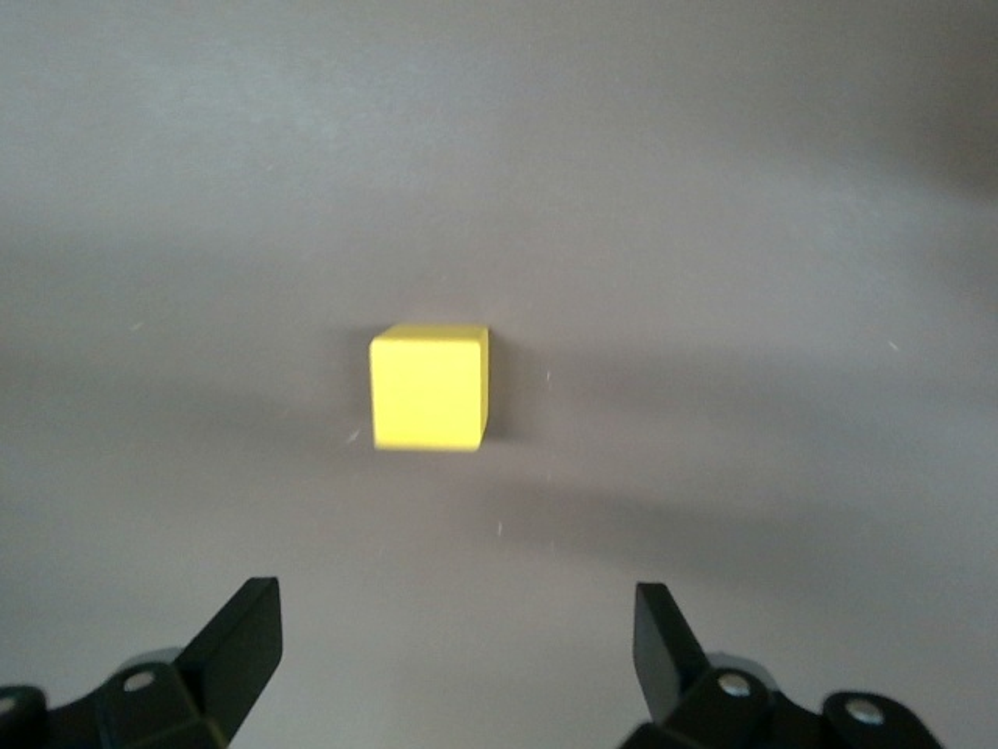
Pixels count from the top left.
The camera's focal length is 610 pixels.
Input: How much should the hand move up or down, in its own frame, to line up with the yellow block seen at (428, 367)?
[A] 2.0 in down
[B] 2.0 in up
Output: B
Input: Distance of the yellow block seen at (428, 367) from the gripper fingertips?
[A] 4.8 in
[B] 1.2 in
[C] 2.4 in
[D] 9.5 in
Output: A
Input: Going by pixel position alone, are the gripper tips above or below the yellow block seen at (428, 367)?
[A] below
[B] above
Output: A
